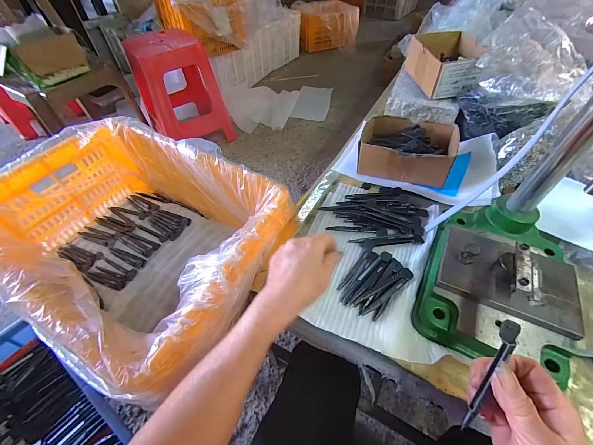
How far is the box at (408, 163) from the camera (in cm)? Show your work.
Endpoints: (359, 141), (457, 155)
True size ≈ 19.2 cm
Size in pixels = sqrt((457 - 359)^2 + (155 - 141)^2) = 99 px
Focal length ≈ 270 px
Distance = focal length * true size / size in pixels = 270 * 19.2 / 99 = 52.4 cm
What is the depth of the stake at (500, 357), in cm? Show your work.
Endpoints: (508, 319), (465, 429)
True size ≈ 10.0 cm
Size in pixels = sqrt((508 - 465)^2 + (429 - 319)^2) = 118 px
Distance = focal length * true size / size in pixels = 270 * 10.0 / 118 = 22.9 cm
